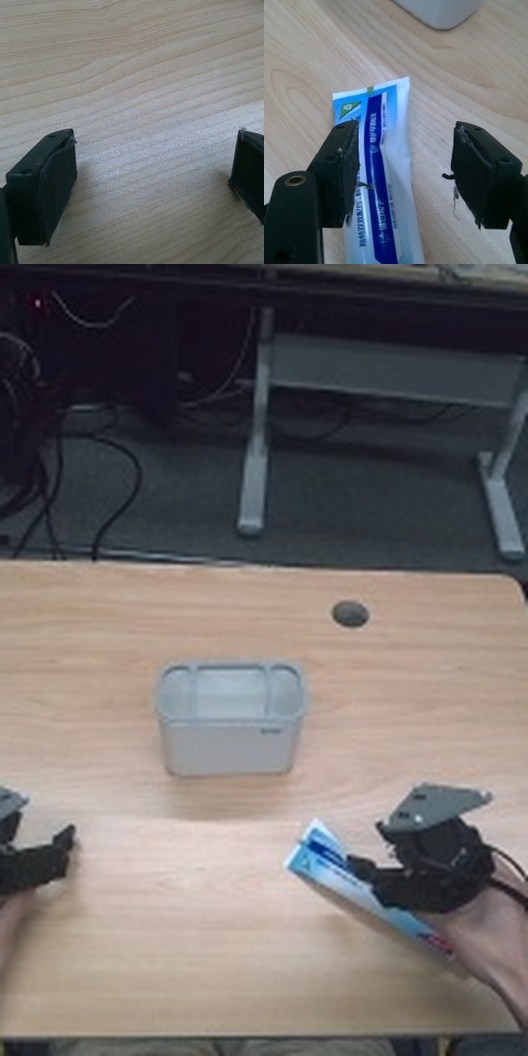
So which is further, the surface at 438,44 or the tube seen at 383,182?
The surface at 438,44.
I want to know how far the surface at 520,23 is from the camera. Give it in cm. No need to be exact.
23 cm.
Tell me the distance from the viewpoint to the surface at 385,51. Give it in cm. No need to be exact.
20 cm.
